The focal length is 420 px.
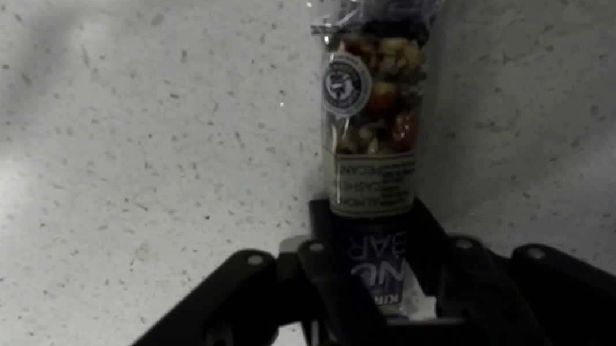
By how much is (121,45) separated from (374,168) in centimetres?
9.3

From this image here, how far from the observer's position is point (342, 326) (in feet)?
0.29

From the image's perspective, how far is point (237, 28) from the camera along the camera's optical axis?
13.7cm

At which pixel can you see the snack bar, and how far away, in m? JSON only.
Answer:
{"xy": [376, 123], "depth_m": 0.133}

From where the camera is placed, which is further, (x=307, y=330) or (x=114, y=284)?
(x=114, y=284)

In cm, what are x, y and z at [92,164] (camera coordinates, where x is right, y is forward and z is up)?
(-8.2, 15.7, 0.3)

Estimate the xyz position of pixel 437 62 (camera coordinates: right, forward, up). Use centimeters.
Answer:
(4.3, 14.4, 3.7)

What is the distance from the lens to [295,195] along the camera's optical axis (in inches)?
6.47

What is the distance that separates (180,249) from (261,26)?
0.316 ft

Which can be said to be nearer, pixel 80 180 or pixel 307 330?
pixel 307 330

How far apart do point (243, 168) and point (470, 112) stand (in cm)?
8.4

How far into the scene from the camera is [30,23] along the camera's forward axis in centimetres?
13.5

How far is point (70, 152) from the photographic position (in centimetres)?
15.5

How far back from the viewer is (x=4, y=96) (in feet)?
0.48

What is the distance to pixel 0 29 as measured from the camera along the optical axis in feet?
0.45

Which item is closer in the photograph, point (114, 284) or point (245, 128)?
point (245, 128)

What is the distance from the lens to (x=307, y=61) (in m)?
0.14

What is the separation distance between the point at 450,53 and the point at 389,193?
5.0 centimetres
